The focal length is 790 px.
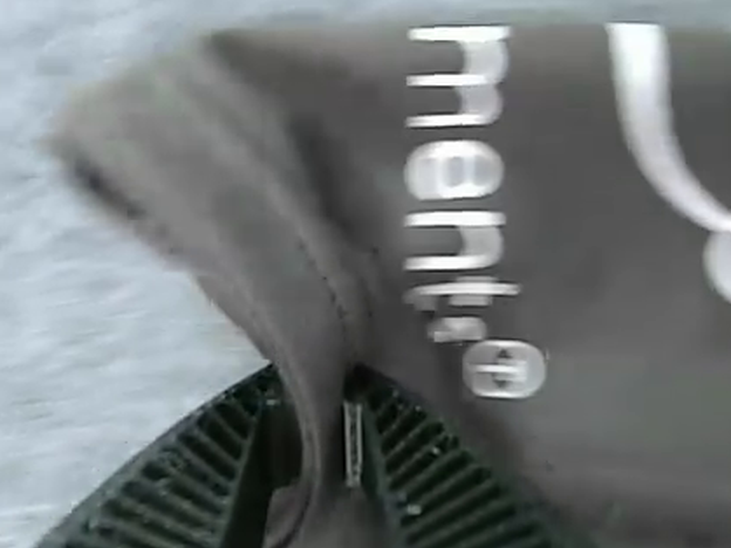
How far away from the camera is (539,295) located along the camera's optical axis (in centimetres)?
14.9

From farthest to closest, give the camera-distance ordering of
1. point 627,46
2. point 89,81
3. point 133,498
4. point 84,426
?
1. point 84,426
2. point 89,81
3. point 627,46
4. point 133,498

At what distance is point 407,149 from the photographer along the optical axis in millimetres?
146

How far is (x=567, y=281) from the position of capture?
0.146m

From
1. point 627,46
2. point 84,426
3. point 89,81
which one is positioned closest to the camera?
point 627,46

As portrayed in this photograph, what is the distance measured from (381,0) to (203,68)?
0.035 metres

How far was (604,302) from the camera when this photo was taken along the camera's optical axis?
146 mm

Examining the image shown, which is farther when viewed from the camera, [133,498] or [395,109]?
[395,109]

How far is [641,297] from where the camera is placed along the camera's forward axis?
5.66 inches

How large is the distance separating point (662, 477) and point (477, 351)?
0.041 m

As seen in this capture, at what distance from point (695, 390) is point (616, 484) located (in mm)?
24

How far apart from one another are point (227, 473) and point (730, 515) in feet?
0.337

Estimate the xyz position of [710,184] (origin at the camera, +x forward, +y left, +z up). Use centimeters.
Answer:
(13.7, -5.9, 1.5)

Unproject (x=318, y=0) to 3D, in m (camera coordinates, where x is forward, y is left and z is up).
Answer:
(0.148, 0.009, 0.051)

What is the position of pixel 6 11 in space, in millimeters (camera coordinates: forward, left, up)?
(153, 70, 51)

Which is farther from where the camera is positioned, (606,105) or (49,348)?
(49,348)

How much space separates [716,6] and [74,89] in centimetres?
12.2

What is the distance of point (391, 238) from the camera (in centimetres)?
15.1

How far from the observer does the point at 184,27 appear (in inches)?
5.97

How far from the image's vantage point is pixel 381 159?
14.7 cm

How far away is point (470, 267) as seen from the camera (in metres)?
0.150

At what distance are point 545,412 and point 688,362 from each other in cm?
2.7

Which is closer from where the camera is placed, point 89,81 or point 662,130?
point 662,130
